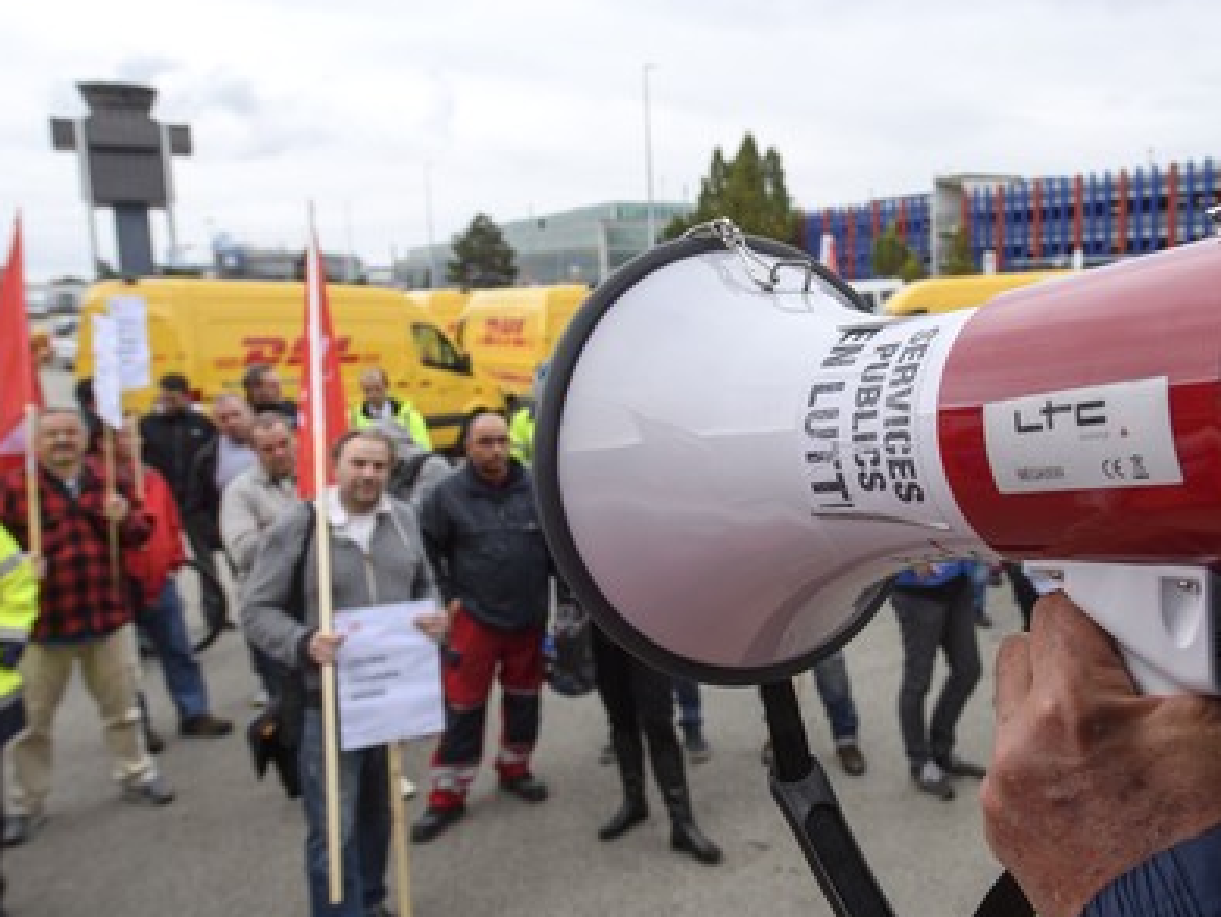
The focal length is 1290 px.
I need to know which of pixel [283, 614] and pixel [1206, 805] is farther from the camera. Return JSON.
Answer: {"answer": "pixel [283, 614]"}
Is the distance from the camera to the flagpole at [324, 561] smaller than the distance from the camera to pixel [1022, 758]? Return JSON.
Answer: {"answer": false}
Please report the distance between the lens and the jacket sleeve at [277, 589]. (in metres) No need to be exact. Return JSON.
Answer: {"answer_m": 4.6}
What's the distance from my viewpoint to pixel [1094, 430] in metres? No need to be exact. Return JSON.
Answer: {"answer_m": 1.6}
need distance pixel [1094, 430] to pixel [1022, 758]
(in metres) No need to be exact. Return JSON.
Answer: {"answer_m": 0.4}
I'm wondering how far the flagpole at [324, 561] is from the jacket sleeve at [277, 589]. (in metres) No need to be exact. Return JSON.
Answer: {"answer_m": 0.4}
